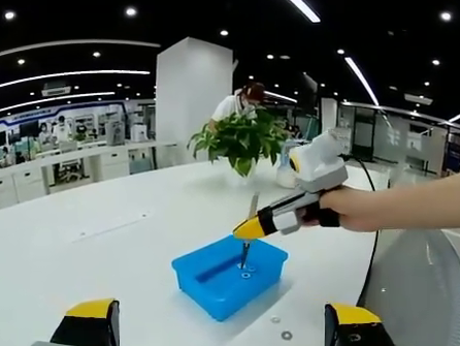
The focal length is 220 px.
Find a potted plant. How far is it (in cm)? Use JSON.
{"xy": [243, 137], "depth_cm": 77.9}
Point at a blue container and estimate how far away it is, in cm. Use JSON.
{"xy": [210, 277], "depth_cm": 37.6}
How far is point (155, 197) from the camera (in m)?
0.79
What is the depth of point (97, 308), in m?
0.08
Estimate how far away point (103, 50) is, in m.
2.99
